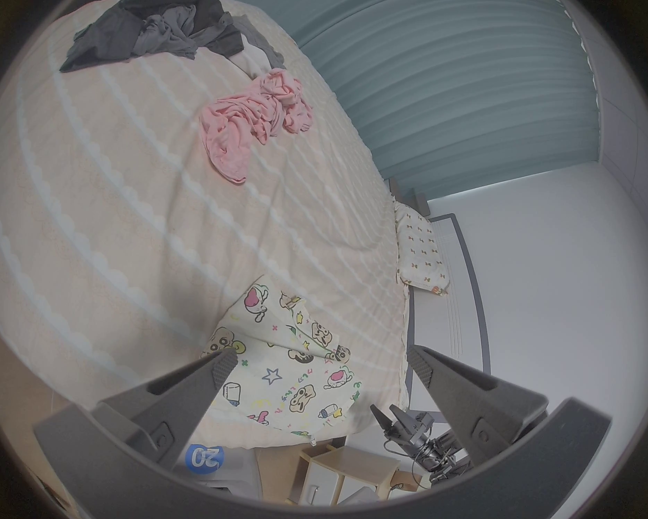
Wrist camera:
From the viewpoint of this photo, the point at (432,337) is 91cm away.
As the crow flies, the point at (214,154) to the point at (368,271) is 54cm.
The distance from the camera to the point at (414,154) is 128cm.
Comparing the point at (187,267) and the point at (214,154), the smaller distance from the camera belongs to the point at (187,267).
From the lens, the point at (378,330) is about 60cm away.
